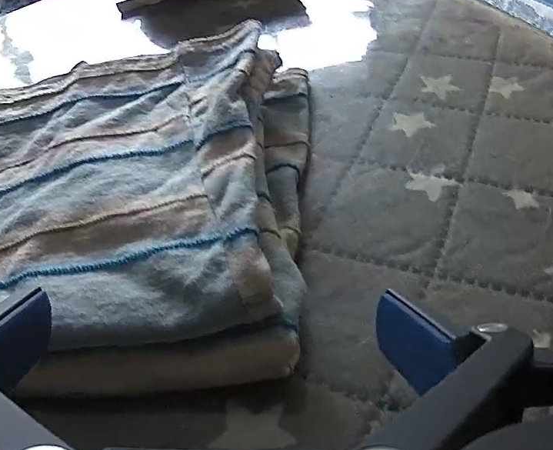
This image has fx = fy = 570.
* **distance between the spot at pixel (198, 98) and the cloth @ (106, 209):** 3.1 inches.
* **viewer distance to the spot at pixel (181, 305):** 6.7 inches.
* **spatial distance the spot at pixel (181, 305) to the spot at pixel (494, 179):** 5.6 inches.
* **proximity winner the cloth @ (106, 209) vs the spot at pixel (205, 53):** The cloth @ (106, 209).
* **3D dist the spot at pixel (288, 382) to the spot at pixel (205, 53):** 7.6 inches.
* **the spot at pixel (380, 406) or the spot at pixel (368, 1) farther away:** The spot at pixel (368, 1).
